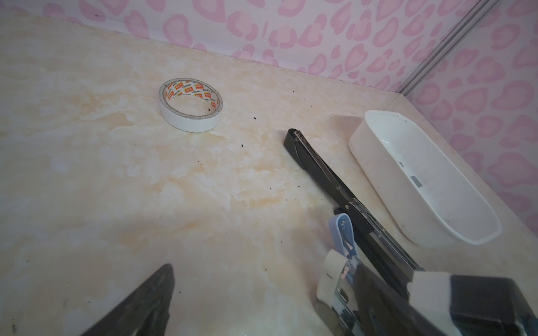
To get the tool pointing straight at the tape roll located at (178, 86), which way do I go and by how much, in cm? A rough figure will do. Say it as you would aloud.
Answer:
left by thirteen centimetres; up by six centimetres
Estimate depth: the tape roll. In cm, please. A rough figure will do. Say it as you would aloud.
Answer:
thirty centimetres
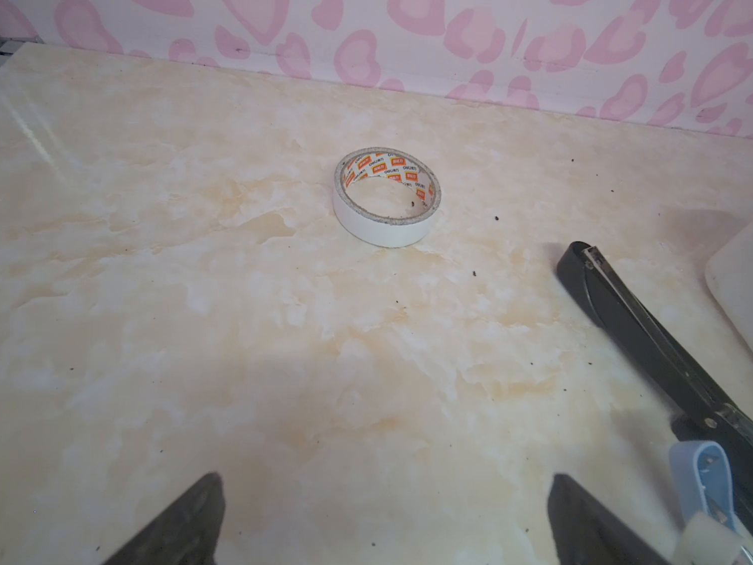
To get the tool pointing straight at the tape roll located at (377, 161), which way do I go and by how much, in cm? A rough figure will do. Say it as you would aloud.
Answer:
left by zero centimetres; up by six centimetres
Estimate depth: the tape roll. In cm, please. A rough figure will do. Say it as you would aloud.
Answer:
thirty-one centimetres
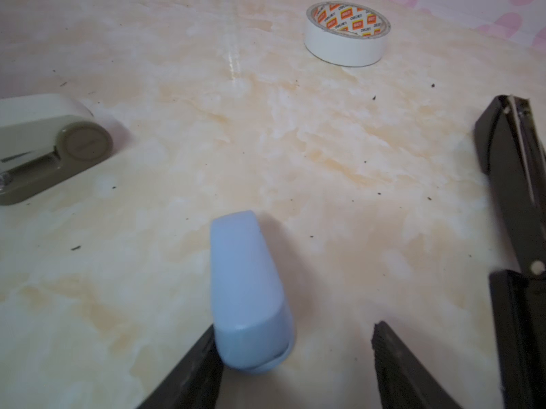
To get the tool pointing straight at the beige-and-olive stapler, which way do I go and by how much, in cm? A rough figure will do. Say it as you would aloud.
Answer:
left by thirteen centimetres; up by six centimetres
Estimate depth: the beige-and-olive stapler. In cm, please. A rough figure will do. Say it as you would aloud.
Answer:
twelve centimetres
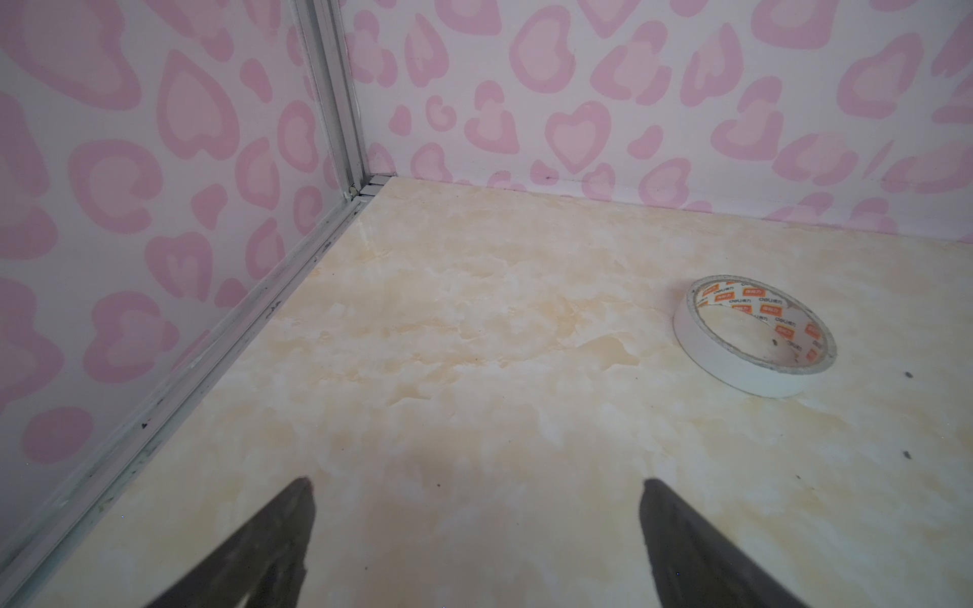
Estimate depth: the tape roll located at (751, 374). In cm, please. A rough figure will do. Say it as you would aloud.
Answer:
twenty-two centimetres
